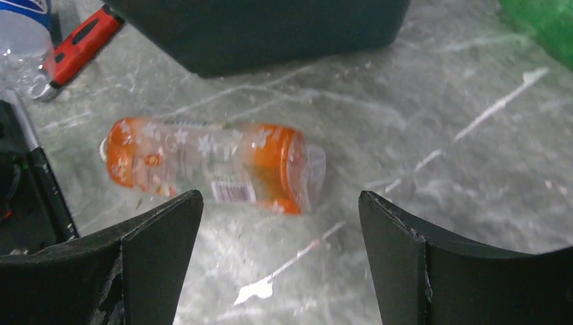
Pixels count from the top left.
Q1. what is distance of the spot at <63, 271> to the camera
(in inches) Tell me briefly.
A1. Depth: 2.4 in.

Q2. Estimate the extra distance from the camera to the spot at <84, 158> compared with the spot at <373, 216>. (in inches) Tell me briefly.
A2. Around 7.1 in deeper.

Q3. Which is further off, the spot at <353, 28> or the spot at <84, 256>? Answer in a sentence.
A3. My answer is the spot at <353, 28>.

